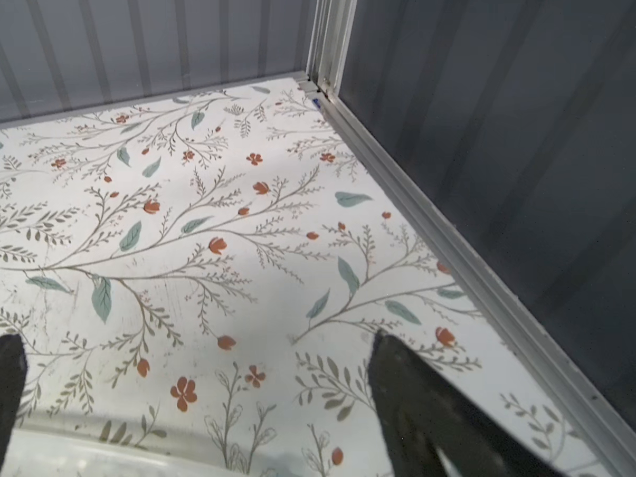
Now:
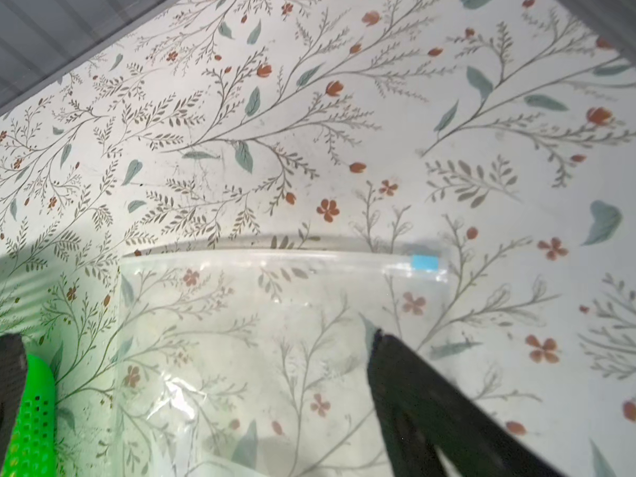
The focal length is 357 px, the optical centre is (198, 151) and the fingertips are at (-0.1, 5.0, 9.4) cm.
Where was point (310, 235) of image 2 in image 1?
[155, 426]
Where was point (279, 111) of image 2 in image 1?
[157, 254]
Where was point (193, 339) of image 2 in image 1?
out of view
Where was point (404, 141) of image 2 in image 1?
[277, 322]
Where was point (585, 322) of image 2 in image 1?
out of view
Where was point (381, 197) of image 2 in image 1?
[246, 387]
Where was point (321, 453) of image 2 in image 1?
out of view
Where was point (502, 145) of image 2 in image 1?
[367, 349]
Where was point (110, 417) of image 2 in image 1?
out of view
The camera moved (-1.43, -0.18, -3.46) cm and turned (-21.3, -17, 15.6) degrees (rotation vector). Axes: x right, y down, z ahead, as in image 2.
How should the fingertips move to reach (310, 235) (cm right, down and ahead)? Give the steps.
In image 1: (155, 426)
Lens distortion: small, but non-square pixels can throw off triangulation
Depth ≈ 27.9 cm
Right of the camera ≈ 8.8 cm
Down from the camera ≈ 6.1 cm
From the fingertips = (right, down, depth) - fingertips = (8.8, 6.1, 27.9) - (-0.1, 5.0, 9.4) = (8.9, 1.1, 18.5) cm
If I closed now, would that point be between the fingertips? no
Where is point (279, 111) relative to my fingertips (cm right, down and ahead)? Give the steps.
In image 1: (157, 254)
Lens distortion: small
Corrected for the turn = (157, 254) rotated by (21.3, 17, -15.6) degrees = (274, 112)
Shift in x = 274 - 279 = -5 px, too small to triangulate
Depth ≈ 33.6 cm
Right of the camera ≈ 7.7 cm
Down from the camera ≈ -3.6 cm
From the fingertips = (right, down, depth) - fingertips = (7.7, -3.6, 33.6) - (-0.1, 5.0, 9.4) = (7.8, -8.6, 24.2) cm
If I closed now, would that point be between the fingertips? no
